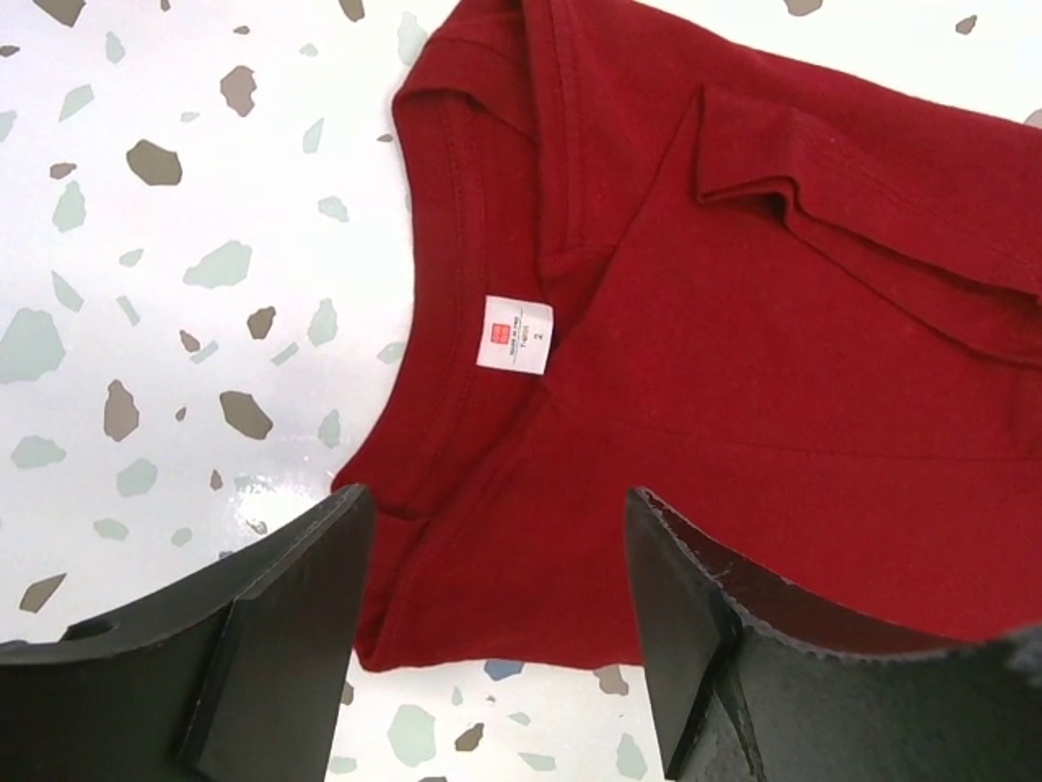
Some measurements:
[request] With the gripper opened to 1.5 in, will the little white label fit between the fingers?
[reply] Yes.
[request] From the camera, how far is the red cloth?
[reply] Approximately 9.2 in.
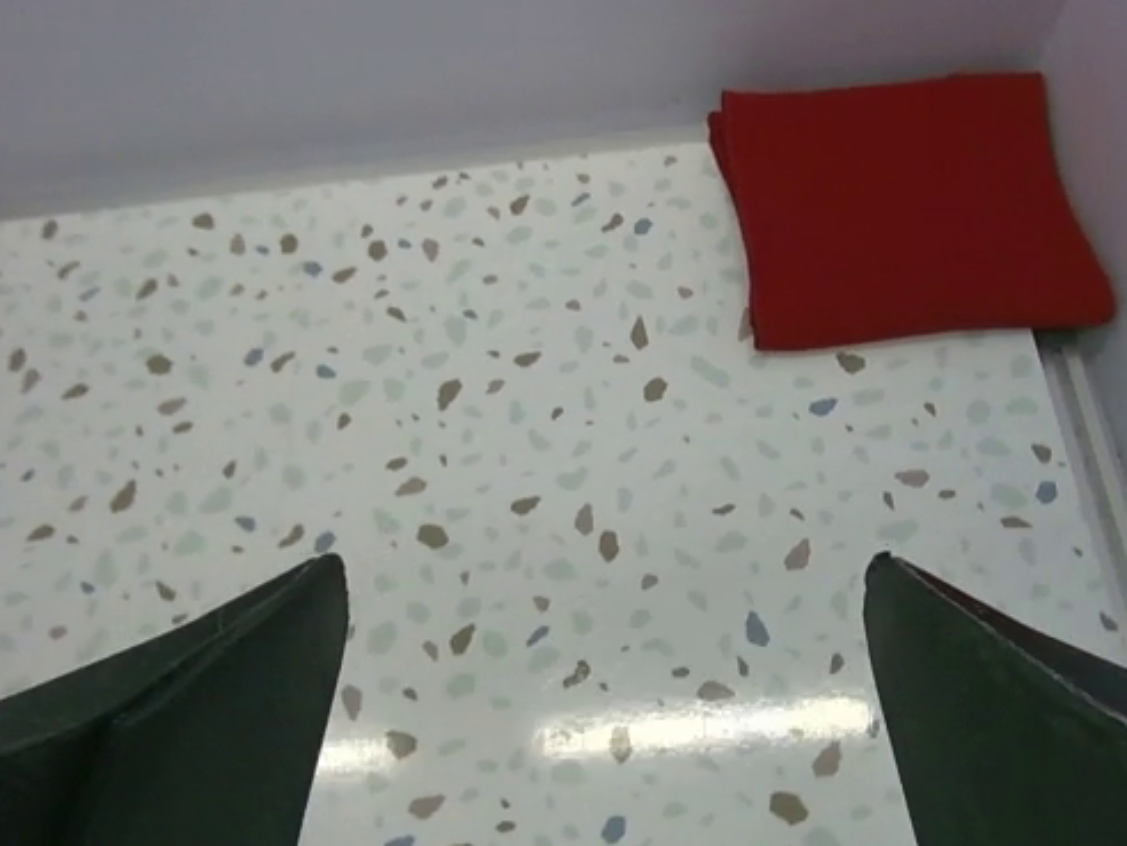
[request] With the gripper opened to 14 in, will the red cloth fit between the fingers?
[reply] Yes.
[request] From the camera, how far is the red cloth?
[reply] Approximately 24.5 in.
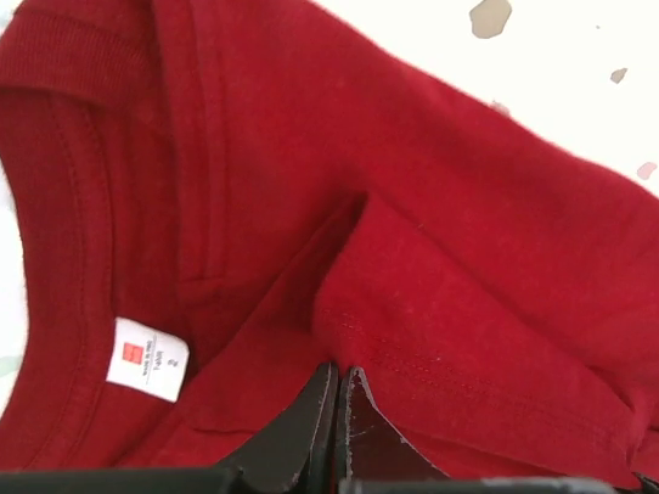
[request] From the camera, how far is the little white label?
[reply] Approximately 6.5 in.
